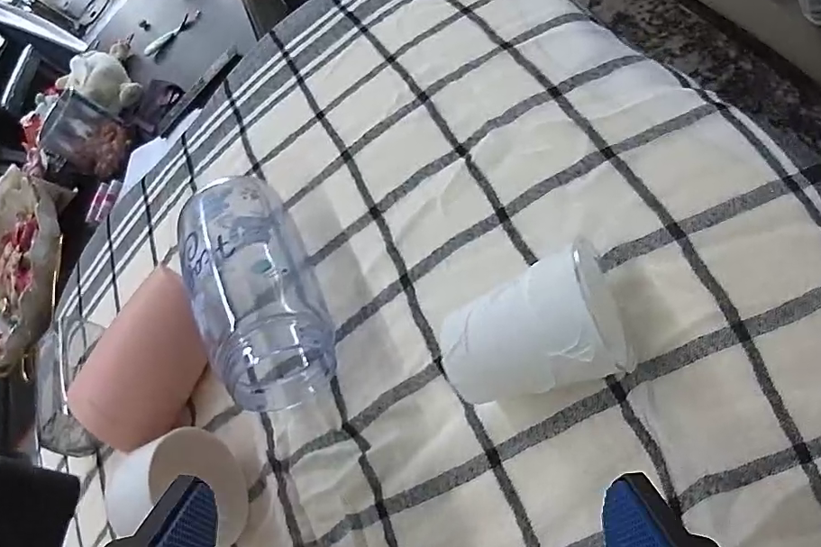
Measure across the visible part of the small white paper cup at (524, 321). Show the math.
True span ≈ 4.2 cm
Opposite edges: (511, 281), (548, 391)
Span in the image = √((548 - 511)² + (391 - 281)²) = 116 px
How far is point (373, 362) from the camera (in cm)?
27.7
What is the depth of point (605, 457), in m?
0.204
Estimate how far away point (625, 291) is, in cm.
21.8
